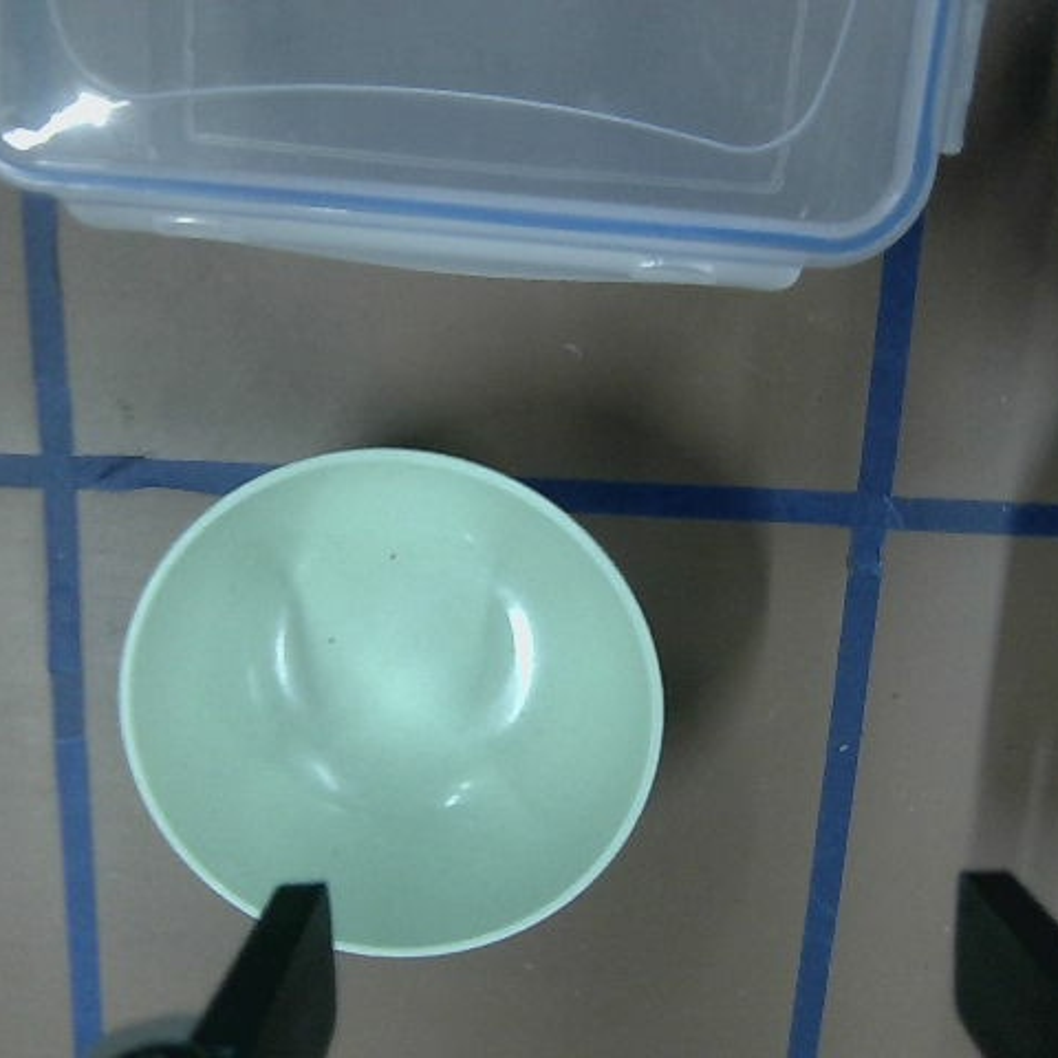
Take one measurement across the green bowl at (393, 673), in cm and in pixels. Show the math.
True size ≈ 13.2 cm
Edge pixels: (139, 604), (645, 797)
Size in pixels = √((645 − 139)² + (797 − 604)²) = 542 px
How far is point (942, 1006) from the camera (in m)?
0.333
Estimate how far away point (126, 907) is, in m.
0.328
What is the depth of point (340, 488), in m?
0.267
